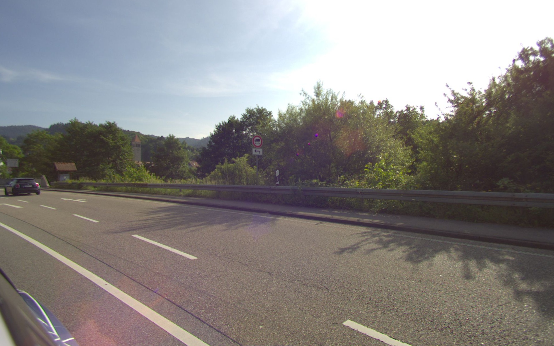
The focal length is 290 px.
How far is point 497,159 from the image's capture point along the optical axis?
8008 millimetres

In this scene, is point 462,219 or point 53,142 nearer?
point 462,219

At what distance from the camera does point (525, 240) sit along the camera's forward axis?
5304 mm

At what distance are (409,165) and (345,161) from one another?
11.1 feet

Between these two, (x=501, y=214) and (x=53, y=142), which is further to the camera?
(x=53, y=142)

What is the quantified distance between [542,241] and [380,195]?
13.2 ft

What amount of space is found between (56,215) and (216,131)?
104 feet

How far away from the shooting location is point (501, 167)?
7.74 metres

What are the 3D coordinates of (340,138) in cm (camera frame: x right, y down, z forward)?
(376, -180, 1604)

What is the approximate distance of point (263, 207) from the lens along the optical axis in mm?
11049

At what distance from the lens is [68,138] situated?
48987 millimetres

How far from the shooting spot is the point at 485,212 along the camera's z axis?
6.97 meters

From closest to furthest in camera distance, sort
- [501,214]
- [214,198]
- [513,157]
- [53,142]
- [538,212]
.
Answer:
[538,212], [501,214], [513,157], [214,198], [53,142]

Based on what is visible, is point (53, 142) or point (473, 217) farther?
point (53, 142)

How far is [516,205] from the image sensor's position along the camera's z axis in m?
6.56

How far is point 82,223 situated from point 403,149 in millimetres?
15186

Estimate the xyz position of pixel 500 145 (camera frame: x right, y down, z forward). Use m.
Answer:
(6.48, -0.73, 8.20)

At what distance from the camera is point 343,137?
15.9 metres

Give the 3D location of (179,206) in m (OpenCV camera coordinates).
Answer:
(-4.27, 1.54, 13.22)

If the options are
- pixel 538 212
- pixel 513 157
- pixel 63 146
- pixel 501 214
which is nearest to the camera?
pixel 538 212

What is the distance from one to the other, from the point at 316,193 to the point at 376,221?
3.29 m

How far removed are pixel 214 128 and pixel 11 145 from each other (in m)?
52.7

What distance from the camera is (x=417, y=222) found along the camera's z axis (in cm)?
727
